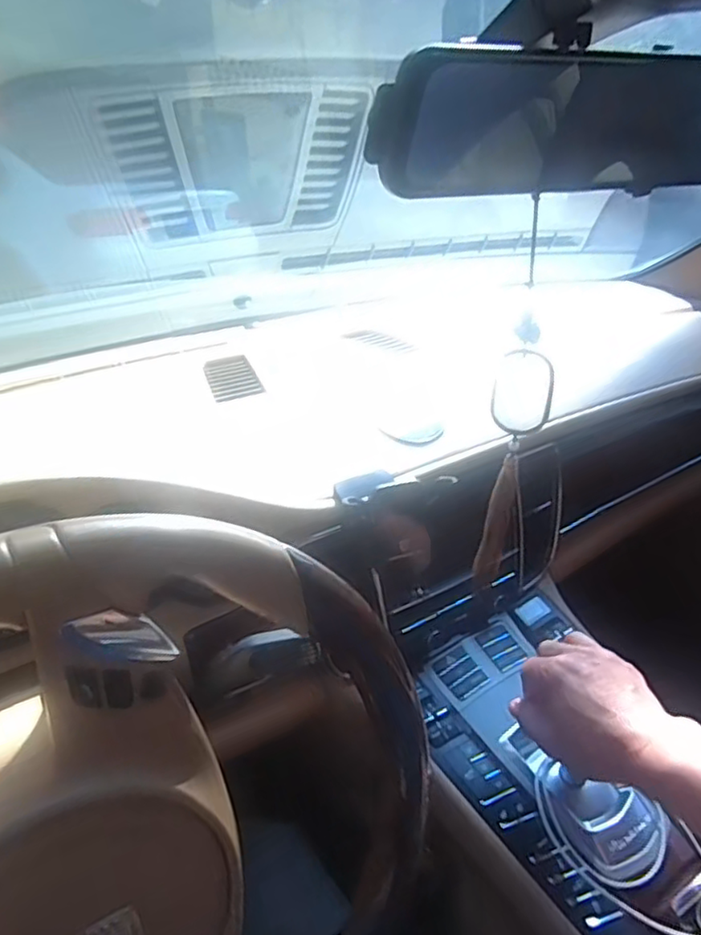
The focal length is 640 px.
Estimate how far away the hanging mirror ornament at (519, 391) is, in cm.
52.2
